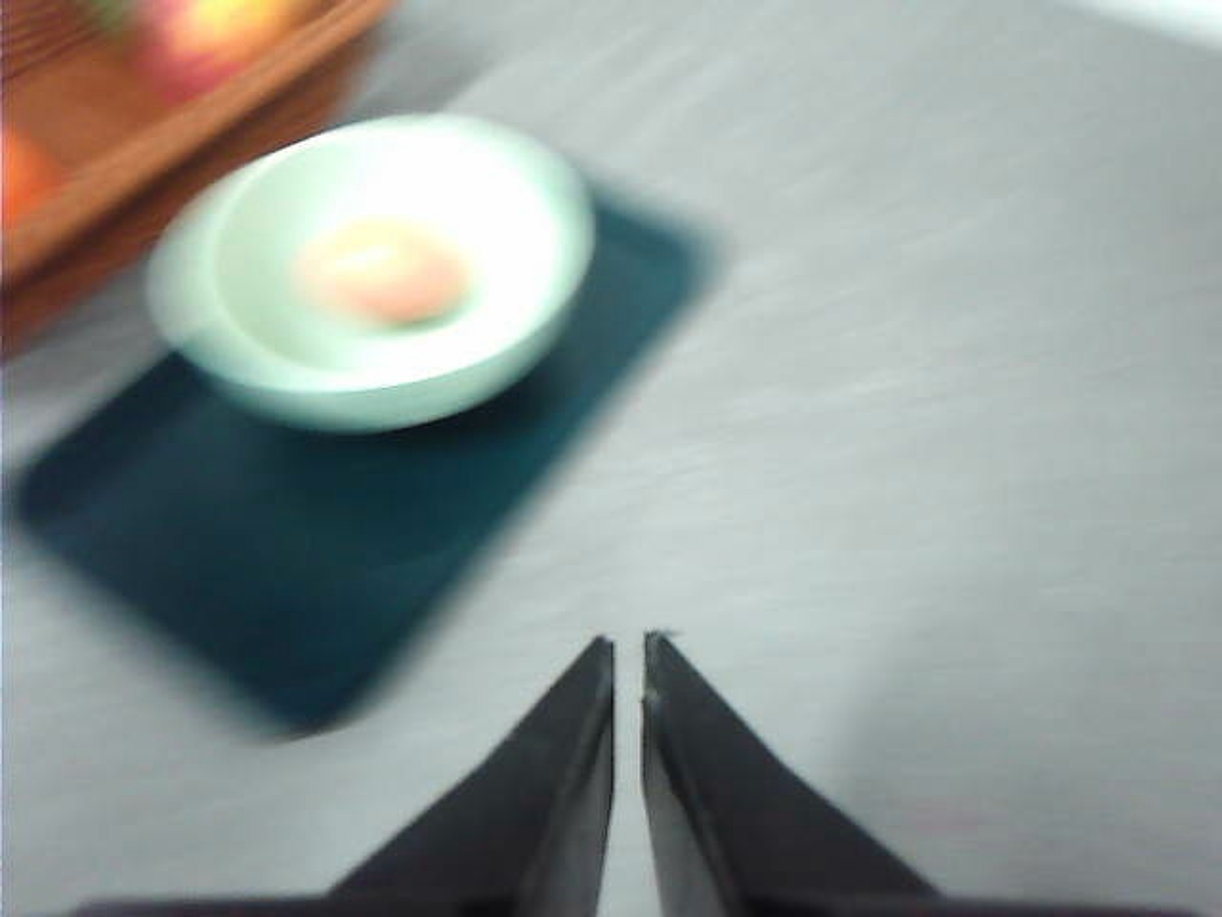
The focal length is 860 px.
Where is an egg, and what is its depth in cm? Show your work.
Pixel: (379, 268)
Edges: (298, 270), (466, 270)
Span in the image = 466 − 298 = 168 px
True span ≈ 7.0 cm
Distance = focal length × true span ÷ span in the image = 860 × 7.0 ÷ 168 = 35.8 cm
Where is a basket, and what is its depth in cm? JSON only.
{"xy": [138, 153], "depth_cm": 34.7}
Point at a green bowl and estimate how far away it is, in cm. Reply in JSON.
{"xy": [468, 180], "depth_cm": 33.2}
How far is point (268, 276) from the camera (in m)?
0.344
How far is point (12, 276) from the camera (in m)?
0.325
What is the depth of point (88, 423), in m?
0.328
